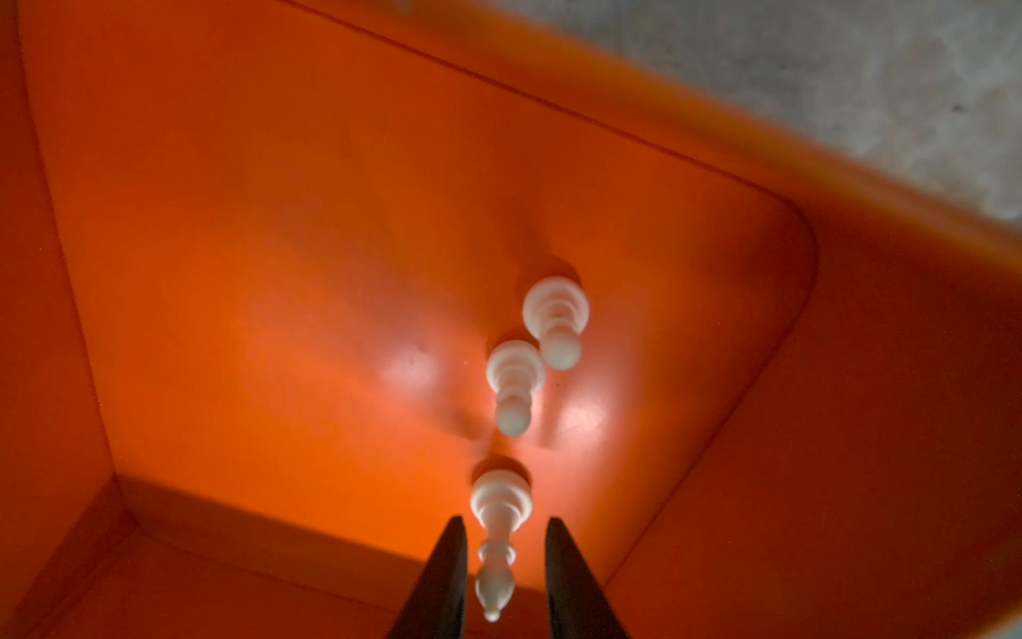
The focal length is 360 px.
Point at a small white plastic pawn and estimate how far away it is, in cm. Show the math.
Position in the image: (516, 374)
Edge pixels: (509, 341), (526, 429)
Size in the image = sqrt((526 - 509)^2 + (429 - 341)^2) = 90 px
Real size ≈ 2.2 cm
Distance from the camera = focal length * real size / size in the image = 360 * 2.2 / 90 = 8.8 cm
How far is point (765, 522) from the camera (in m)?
0.080
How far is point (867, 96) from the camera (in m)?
0.071
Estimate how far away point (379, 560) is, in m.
0.140
